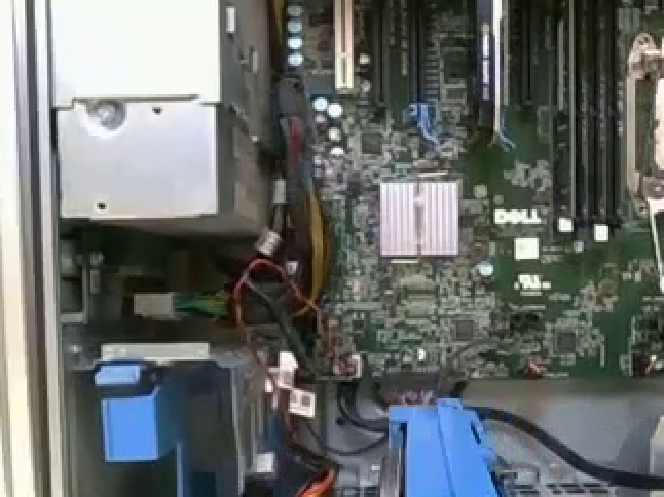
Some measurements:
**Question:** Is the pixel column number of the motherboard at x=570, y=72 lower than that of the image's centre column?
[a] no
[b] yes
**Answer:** [a]

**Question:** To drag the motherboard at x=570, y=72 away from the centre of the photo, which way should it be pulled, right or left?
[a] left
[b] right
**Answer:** [b]

